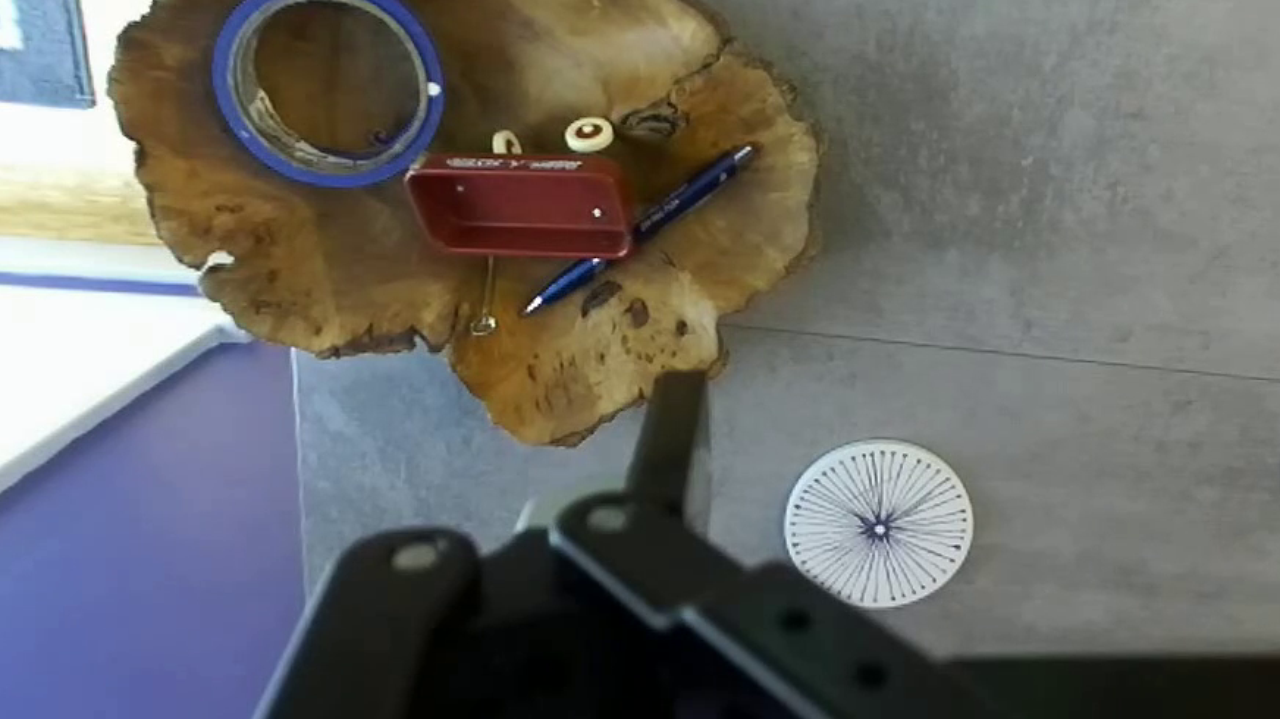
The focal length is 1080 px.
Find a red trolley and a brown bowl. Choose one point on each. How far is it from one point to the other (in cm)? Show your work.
Red trolley: pixel (523, 207), depth ≈ 48.8 cm
Brown bowl: pixel (288, 251), depth ≈ 50.6 cm
Gap in the image plane ≈ 11.6 cm
Depth gap = 50.6 - 48.8 = 1.8 cm
Straight-line distance = √(gap in the image plane² + depth gap²) = √(11.6² + 1.8²) = 11.7 cm
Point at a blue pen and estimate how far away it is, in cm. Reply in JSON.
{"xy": [706, 182], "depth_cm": 49.7}
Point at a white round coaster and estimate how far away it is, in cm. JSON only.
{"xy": [880, 523], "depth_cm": 60.9}
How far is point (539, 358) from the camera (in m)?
0.533
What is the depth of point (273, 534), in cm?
74.2
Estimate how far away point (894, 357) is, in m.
0.578
